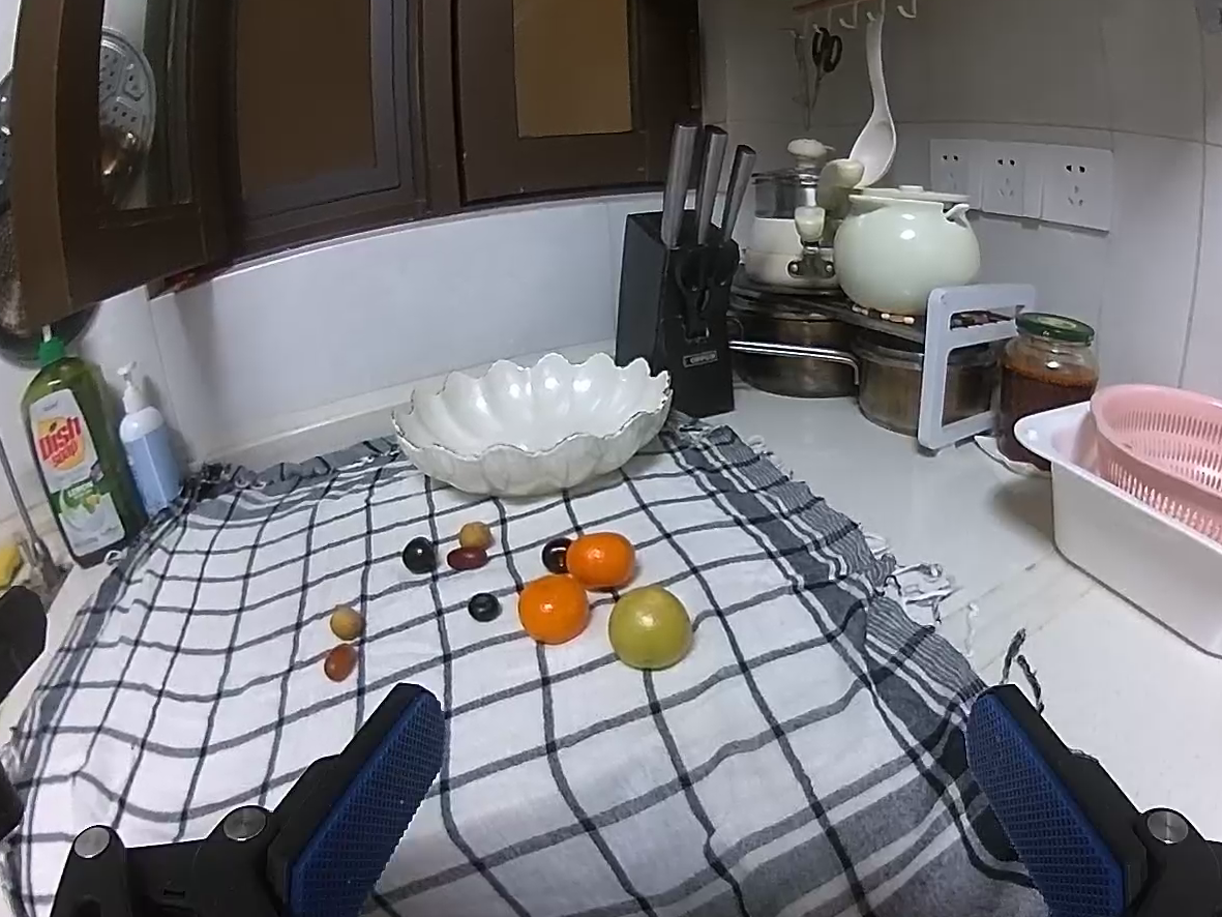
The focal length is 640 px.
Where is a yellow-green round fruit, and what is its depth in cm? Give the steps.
Position in the image: (647, 624)
Edge pixels: (608, 627), (691, 627)
Size in pixels = 691 − 608 = 83 px
Actual size ≈ 4.8 cm
Distance from the camera = focal length × actual size / size in pixels = 640 × 4.8 / 83 = 37.0 cm
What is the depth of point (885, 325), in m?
0.60
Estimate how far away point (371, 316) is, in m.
0.66
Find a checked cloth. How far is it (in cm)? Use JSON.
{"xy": [716, 866], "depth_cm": 25.5}
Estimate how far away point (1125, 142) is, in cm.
47.1
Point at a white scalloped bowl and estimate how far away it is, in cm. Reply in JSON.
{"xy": [561, 451], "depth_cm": 50.8}
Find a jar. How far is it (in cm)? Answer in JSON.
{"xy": [1049, 366], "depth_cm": 53.9}
